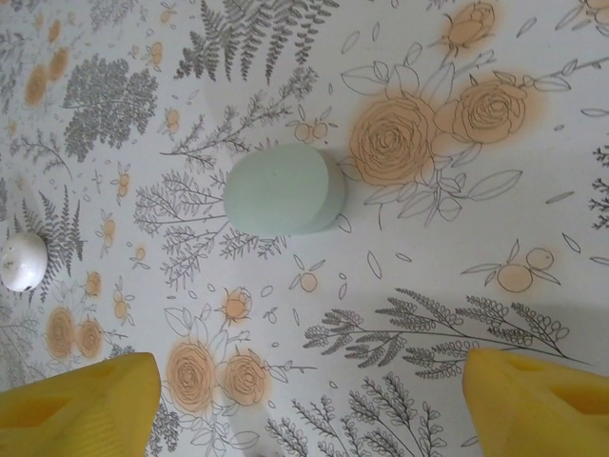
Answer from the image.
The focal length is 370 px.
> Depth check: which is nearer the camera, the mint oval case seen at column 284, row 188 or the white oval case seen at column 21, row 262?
I'd say the mint oval case.
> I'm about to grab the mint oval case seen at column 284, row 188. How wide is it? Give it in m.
Around 0.042 meters across.
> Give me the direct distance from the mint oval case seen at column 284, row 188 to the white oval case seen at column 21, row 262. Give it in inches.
Approximately 10.2 inches.
